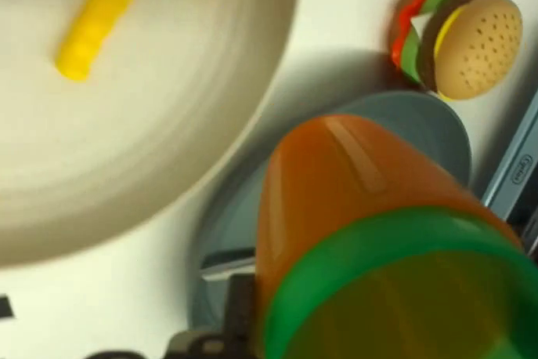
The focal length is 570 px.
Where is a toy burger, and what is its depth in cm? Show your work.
Location: (456, 23)
Edges: (399, 3), (509, 68)
Apparent size = √((509 − 399)² + (68 − 3)²) = 128 px
Actual size ≈ 7.9 cm
Distance = focal length × actual size ÷ apparent size = 570 × 7.9 ÷ 128 = 35.2 cm
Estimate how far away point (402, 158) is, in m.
0.160
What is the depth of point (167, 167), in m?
0.306
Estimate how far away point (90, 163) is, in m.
0.292
